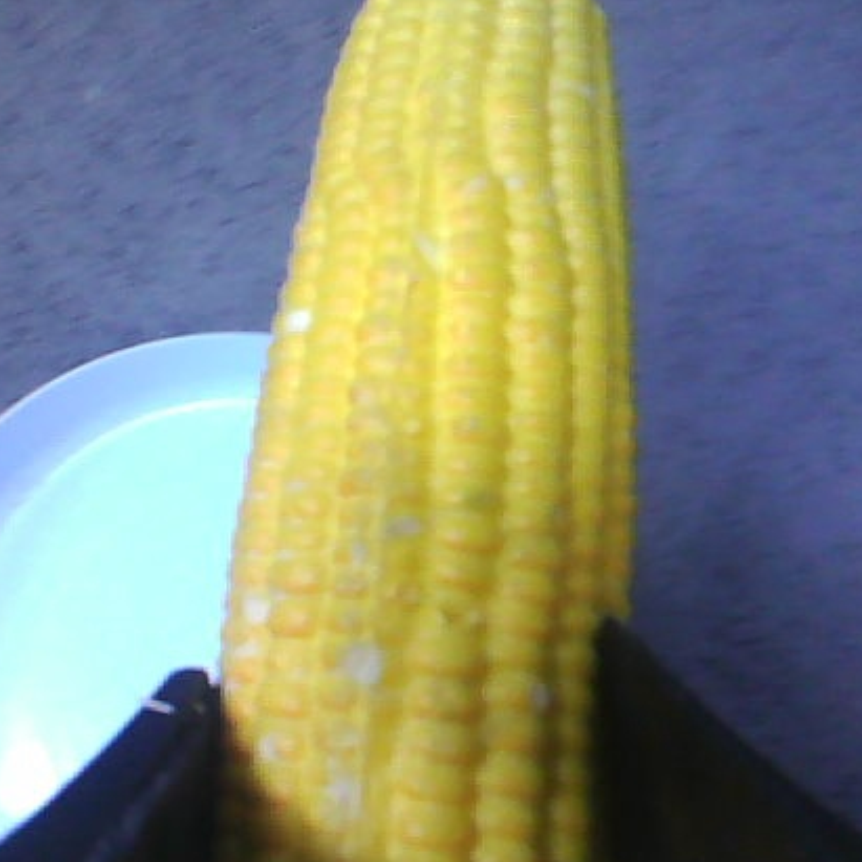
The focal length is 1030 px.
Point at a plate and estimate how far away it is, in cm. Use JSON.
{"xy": [55, 575], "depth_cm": 28.9}
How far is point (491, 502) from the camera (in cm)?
10.1
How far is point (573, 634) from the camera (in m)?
0.10
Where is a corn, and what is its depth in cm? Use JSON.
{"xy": [433, 535], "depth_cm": 9.9}
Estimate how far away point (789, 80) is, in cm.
32.8
